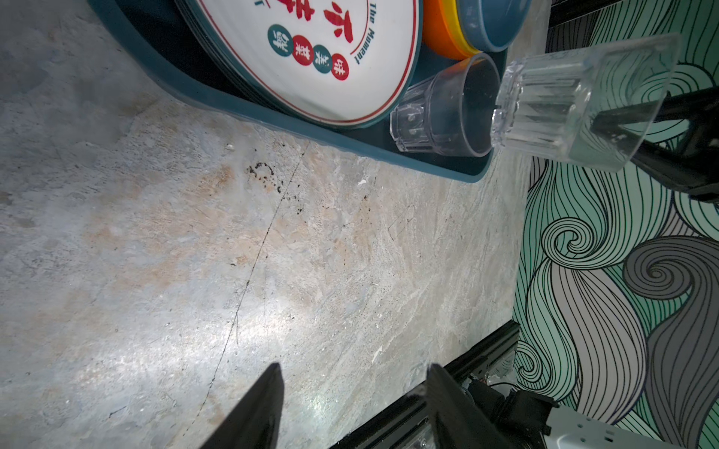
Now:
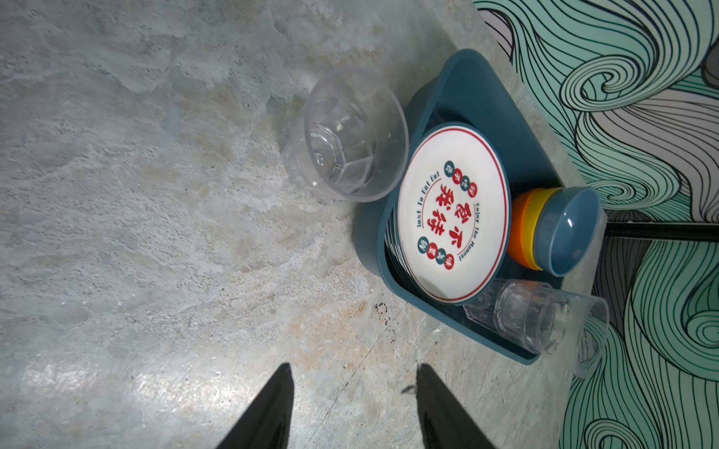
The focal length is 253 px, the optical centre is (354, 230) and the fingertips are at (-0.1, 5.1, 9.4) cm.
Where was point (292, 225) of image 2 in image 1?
out of view
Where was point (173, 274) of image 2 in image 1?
out of view
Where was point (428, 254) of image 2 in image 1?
[298, 57]
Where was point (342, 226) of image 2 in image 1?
[103, 35]
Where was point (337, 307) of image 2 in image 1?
[174, 185]
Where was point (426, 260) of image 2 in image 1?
[296, 68]
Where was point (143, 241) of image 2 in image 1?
out of view
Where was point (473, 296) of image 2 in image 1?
[389, 108]
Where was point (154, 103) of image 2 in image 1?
out of view
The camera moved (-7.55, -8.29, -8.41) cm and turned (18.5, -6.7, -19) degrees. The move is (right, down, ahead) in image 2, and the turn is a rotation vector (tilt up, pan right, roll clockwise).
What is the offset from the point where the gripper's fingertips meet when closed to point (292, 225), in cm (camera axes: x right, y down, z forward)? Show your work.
In image 1: out of view, so can't triangulate
Estimated depth ≈ 24.3 cm
Right of the camera = (x - centre x) * depth / focal length = (292 - 354) * 24.3 / 253 = -6.0 cm
Down from the camera = (y - centre y) * depth / focal length = (225 - 230) * 24.3 / 253 = -0.5 cm
From the fingertips = (right, down, depth) - fingertips = (-6.0, -0.5, 24.3) - (-0.1, 5.1, 9.4) = (-5.9, -5.6, 14.9) cm
Is that point where the fingertips would close? no
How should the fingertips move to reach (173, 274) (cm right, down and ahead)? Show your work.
In image 1: out of view, so can't triangulate
Estimated depth ≈ 19.7 cm
Right of the camera ≈ -14.1 cm
Down from the camera ≈ 3.1 cm
From the fingertips = (right, down, depth) - fingertips = (-14.1, 3.1, 19.7) - (-0.1, 5.1, 9.4) = (-14.0, -2.0, 10.3) cm
Is that point where the fingertips would close? no
